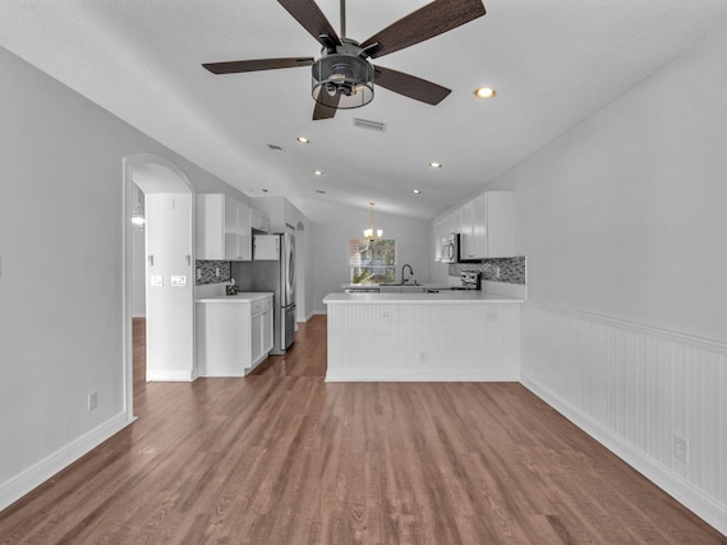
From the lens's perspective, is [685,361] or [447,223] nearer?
[685,361]

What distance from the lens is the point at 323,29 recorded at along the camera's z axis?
156 centimetres

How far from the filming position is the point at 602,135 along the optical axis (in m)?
2.86

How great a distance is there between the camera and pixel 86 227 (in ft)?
9.21

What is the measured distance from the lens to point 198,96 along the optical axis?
3.03m

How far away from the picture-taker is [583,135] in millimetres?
3101

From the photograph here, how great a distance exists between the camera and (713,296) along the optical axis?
6.53 feet

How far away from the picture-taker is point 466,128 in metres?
3.38

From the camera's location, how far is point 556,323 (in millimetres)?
3535

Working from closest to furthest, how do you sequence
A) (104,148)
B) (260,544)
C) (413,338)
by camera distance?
(260,544)
(104,148)
(413,338)

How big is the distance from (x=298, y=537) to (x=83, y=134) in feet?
9.41

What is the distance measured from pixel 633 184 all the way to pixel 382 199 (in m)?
5.45

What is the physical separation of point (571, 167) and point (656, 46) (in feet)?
4.10

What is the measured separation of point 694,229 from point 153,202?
4.67 metres

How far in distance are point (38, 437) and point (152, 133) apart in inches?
100

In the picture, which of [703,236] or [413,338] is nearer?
[703,236]

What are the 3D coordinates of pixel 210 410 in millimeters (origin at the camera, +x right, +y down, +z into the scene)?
(-1334, 1199, 3522)

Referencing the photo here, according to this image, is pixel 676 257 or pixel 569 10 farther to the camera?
pixel 676 257

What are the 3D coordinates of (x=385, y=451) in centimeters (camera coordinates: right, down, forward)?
(14, 120, 273)

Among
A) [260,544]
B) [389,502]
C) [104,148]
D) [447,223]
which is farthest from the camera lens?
[447,223]

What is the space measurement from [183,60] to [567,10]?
2.14 meters

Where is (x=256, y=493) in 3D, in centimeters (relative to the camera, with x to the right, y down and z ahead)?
(-59, 120, 221)

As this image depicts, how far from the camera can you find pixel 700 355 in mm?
2054
